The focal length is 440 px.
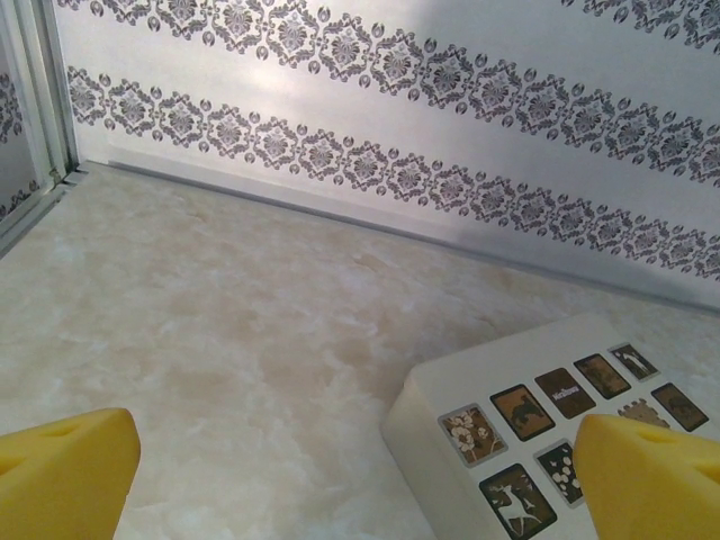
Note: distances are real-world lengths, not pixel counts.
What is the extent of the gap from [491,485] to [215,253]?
362 mm

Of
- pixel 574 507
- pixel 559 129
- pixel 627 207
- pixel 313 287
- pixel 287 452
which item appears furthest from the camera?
pixel 627 207

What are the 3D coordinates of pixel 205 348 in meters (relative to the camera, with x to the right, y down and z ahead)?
(-0.135, 0.068, 0.405)

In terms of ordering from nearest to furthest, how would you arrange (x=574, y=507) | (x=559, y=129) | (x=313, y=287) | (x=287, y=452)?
(x=574, y=507), (x=287, y=452), (x=313, y=287), (x=559, y=129)

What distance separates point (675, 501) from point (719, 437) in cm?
40.3

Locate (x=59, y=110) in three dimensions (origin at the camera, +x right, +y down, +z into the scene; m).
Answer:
(-0.356, -0.198, 0.531)

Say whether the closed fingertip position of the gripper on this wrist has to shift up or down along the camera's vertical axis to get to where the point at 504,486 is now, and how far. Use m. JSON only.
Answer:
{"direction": "down", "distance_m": 0.103}

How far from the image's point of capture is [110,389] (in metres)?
0.355

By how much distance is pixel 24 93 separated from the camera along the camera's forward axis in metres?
0.499

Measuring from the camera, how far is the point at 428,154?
567 mm

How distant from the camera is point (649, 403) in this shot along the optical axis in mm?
370

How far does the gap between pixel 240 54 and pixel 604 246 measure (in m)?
0.556

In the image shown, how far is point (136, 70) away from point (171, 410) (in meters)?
0.399

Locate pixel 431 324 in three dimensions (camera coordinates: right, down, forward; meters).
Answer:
(0.089, 0.057, 0.499)

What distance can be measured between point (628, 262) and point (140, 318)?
2.164 ft

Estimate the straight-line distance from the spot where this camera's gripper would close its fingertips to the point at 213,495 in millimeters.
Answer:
275

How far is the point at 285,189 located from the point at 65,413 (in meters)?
0.374

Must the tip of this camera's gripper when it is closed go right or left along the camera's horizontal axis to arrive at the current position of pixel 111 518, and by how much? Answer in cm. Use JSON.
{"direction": "left", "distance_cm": 4.8}

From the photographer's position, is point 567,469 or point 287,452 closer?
point 567,469

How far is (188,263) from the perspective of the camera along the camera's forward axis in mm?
476

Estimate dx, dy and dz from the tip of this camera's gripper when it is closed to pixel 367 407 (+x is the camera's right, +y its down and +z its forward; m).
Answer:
(0.013, 0.087, 0.307)

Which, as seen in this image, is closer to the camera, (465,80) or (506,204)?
(465,80)

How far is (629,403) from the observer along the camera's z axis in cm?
36.5

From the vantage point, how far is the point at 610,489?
83mm

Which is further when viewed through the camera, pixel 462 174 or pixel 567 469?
pixel 462 174

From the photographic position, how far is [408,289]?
1.751ft

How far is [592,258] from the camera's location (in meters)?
0.654
